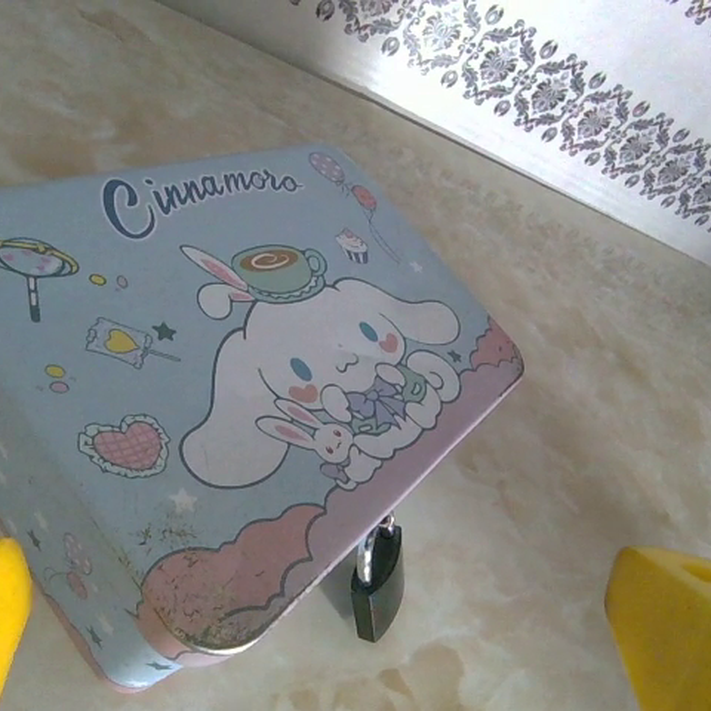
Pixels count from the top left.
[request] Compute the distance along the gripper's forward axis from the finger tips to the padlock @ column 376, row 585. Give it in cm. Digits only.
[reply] 7.4
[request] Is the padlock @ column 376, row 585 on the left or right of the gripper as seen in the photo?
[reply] right
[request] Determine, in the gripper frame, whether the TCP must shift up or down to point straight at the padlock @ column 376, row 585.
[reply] down
